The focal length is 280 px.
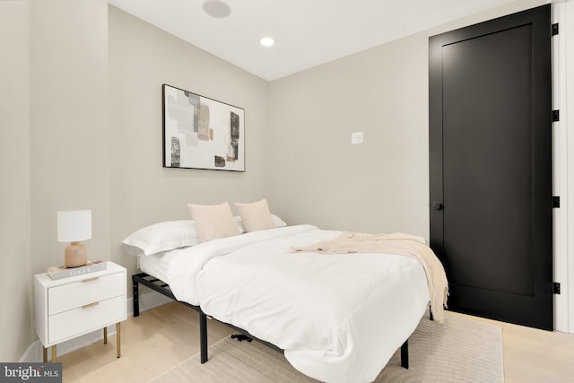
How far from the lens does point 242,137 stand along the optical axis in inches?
146

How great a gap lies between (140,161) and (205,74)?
1.30 meters

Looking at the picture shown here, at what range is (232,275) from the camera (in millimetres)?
1686

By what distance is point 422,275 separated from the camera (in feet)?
6.16

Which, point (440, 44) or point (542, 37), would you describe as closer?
point (542, 37)

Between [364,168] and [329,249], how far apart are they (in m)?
1.52

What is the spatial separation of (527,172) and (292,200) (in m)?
2.53

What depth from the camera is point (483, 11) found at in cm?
258

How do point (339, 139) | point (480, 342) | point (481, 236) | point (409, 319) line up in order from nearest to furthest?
1. point (409, 319)
2. point (480, 342)
3. point (481, 236)
4. point (339, 139)

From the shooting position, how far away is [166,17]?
104 inches

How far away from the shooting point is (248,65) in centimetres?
362

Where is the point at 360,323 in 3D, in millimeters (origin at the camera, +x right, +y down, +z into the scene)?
(321, 579, 1226)

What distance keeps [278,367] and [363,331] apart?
864mm

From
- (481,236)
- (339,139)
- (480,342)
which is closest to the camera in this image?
(480,342)

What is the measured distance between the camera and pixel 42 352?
6.02ft

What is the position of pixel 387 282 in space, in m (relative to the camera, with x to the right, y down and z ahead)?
(0.55, 0.50, 1.53)

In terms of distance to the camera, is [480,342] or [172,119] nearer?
[480,342]

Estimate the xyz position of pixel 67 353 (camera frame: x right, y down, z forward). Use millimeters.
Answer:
(-1537, 1138, 1957)

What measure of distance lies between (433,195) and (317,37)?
2.05 metres

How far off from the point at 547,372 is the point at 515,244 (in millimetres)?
1028

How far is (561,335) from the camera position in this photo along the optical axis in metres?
2.21

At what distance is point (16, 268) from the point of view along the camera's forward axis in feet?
5.16

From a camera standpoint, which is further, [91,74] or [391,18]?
[391,18]
